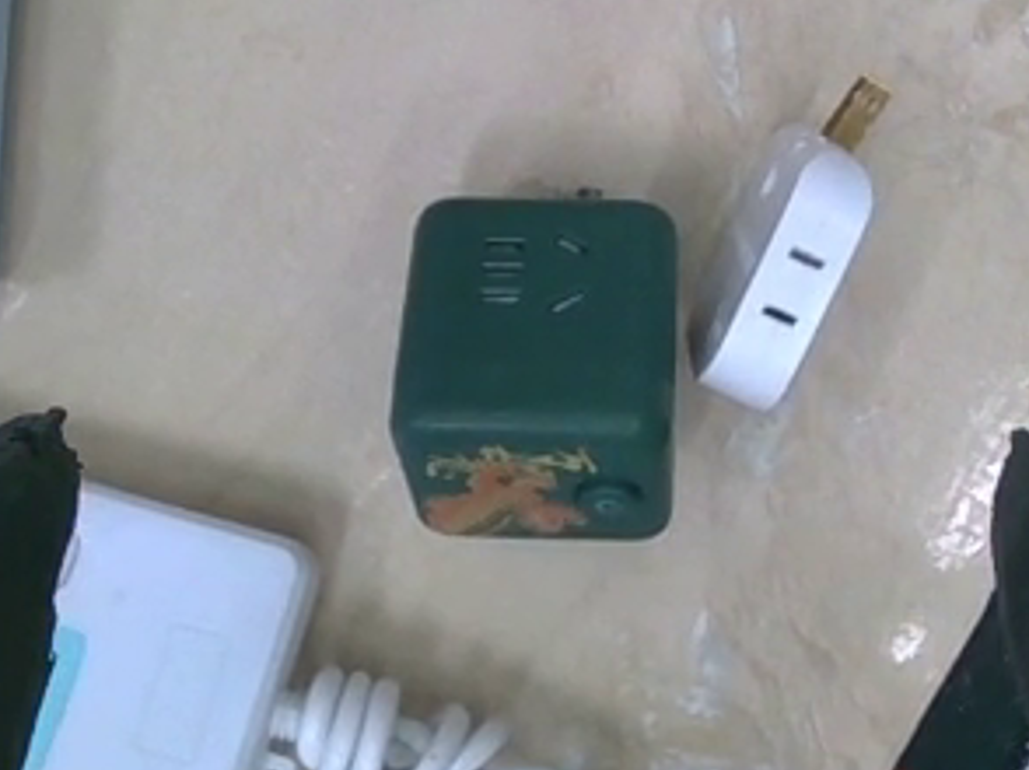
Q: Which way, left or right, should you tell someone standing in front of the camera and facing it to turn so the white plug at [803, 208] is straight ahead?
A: Left.
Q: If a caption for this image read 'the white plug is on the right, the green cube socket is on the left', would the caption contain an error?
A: No.
